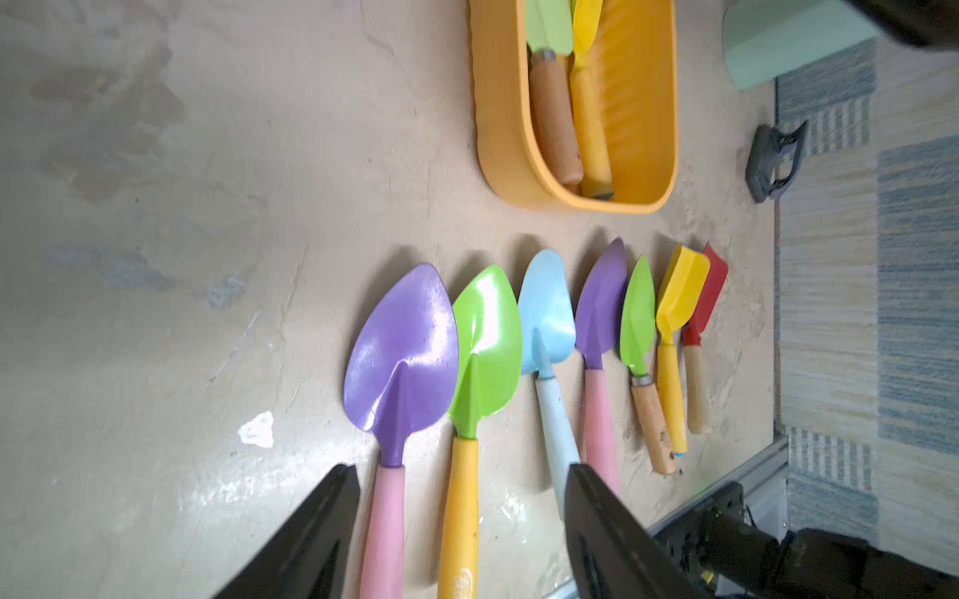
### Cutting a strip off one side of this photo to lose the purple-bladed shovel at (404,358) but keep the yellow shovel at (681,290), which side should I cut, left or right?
left

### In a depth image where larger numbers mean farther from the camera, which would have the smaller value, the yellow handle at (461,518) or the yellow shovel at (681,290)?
the yellow handle

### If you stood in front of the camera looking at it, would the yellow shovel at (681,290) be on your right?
no

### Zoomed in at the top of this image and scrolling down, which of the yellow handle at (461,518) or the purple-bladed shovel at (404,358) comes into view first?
the purple-bladed shovel

